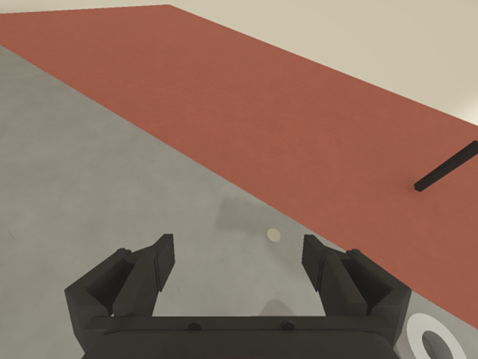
1. Which side would I find the coin at (273,235) on relative to my fingers, left or right? Tell me briefly.
Should be right.
2. What left-right and up-down translation of the end effector aligns it with the roll of tape at (432,333), leaving depth alone? Give it in centimetres. Answer in a sentence.
Jog 22.3 cm right and 14.6 cm down.
3. Estimate the straight-line distance from the gripper tips to the spot at (4,321). Give it in centimetres. Tell me briefly.
Around 23.4 cm to the spot at (4,321).
4. Test item: indicate whether the spot at (193,227) is located left or right of the gripper. Tell me briefly.
Left, I think.
5. left or right to line up w/ the spot at (60,154)? Tell me briefly.
Confirmed: left.
6. Is it an upward or downward move in the gripper's image to point at the spot at (60,154)? Tell me briefly.
Up.
7. Would a 3 cm advance of the TCP along its approach vector fall short of the roll of tape at (432,333)?
yes
